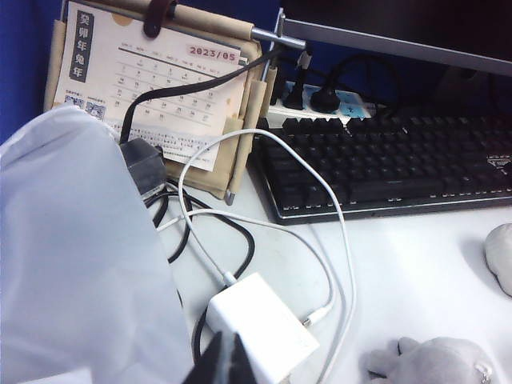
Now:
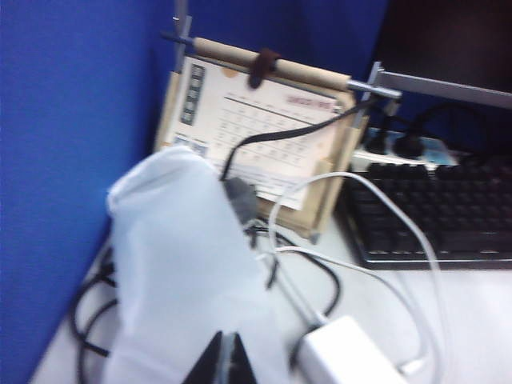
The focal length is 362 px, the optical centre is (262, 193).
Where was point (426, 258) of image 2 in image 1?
[337, 210]
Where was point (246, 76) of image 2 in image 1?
[141, 24]
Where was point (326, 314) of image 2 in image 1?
[239, 273]
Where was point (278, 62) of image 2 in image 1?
[177, 7]
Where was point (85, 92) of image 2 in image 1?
out of view
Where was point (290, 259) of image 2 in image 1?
[203, 222]
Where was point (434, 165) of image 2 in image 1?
[349, 118]
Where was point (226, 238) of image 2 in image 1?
[121, 206]
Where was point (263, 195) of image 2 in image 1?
[171, 157]
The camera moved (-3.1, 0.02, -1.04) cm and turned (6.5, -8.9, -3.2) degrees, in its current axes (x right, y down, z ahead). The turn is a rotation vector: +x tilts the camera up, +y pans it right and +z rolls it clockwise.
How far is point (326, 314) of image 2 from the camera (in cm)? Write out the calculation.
In image 1: (239, 273)
Lens distortion: small
With the camera's turn undone = (239, 273) rotated by (-6.5, 8.9, 3.2) degrees = (290, 318)
Disparity in x = 290 - 326 = -36 px
Pixels from centre = 290 - 262 = 28 px
Depth = (focal length × move right - pixels from centre × move ahead) / disparity = (362 × (-3.1) - 28 × (-1.04)) / (-36) = (-1122.2 - (-29.12)) / (-36) = -1093.08 / (-36) = 30.4 cm
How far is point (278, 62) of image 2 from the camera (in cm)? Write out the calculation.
In image 1: (177, 7)
Lens distortion: small
With the camera's turn undone = (177, 7) rotated by (-6.5, 8.9, 3.2) degrees = (246, 57)
Disparity in x = 246 - 278 = -32 px
Pixels from centre = 246 - 262 = -16 px
Depth = (focal length × move right - pixels from centre × move ahead) / disparity = (362 × (-3.1) - (-16) × (-1.04)) / (-32) = (-1122.2 - 16.64) / (-32) = -1138.84 / (-32) = 35.6 cm
